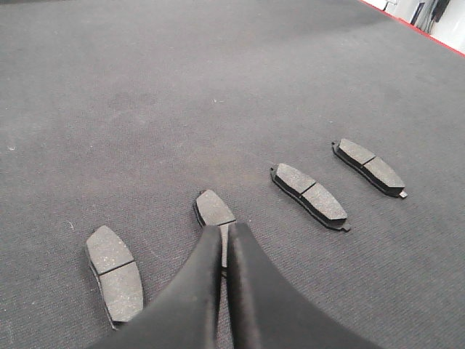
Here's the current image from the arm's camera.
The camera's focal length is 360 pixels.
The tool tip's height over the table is 21.0 cm.
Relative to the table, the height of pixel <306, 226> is 0.0 cm.
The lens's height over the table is 31.3 cm.
